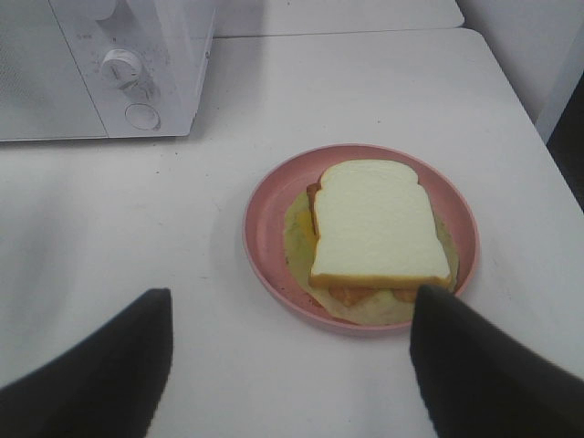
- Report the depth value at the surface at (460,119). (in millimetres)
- About 554 millimetres
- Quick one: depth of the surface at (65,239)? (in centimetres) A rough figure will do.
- About 45 centimetres
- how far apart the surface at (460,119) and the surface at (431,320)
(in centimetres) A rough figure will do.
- About 49 centimetres
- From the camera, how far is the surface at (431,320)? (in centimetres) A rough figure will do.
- About 11 centimetres
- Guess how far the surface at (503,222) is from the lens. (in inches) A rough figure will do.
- About 18 inches
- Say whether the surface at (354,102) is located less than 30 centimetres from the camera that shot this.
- No
